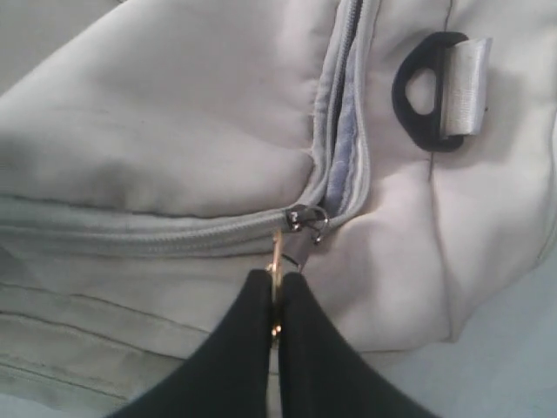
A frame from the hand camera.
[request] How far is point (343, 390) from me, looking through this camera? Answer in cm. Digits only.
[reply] 6.7
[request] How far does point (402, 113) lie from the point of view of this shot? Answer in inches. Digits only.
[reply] 5.7
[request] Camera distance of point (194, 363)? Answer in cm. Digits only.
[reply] 7.3
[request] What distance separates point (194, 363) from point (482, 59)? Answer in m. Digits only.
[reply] 0.120
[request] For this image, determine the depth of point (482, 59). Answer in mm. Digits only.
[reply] 134
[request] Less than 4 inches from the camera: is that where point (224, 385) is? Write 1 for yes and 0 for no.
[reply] 1
